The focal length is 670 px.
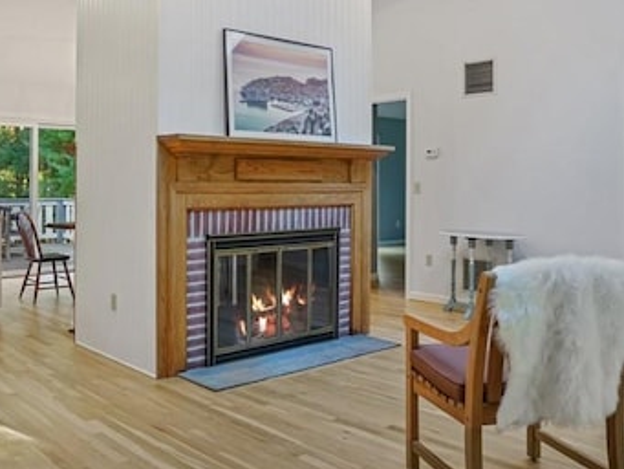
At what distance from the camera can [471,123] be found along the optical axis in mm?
6417

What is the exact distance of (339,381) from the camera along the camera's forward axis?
12.9 feet

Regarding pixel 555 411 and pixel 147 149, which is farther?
pixel 147 149

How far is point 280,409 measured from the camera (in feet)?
11.2

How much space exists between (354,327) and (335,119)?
1522 mm

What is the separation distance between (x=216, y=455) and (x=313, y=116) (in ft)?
8.35

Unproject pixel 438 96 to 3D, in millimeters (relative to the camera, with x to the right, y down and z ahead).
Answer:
(1194, -1342, 6618)

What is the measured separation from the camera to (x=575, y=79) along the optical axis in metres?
5.86

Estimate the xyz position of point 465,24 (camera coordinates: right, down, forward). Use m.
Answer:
(1.40, -1.94, 6.33)

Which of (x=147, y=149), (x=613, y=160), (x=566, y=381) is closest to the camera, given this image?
(x=566, y=381)

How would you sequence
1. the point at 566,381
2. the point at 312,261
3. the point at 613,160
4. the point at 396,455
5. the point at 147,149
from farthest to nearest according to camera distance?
the point at 613,160 → the point at 312,261 → the point at 147,149 → the point at 396,455 → the point at 566,381

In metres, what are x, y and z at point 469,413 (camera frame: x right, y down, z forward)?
(0.50, 0.58, 2.33)

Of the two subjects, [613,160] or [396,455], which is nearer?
[396,455]

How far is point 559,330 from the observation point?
232 centimetres

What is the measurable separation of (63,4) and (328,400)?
15.3ft

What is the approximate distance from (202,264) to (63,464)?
1.62m

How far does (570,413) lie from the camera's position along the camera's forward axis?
2333 mm

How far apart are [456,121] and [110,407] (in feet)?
14.5

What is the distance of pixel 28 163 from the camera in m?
8.79

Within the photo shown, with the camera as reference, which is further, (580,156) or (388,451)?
(580,156)

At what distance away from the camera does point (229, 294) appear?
166 inches

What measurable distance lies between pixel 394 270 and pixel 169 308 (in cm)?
553

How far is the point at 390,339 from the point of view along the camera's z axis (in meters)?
5.01
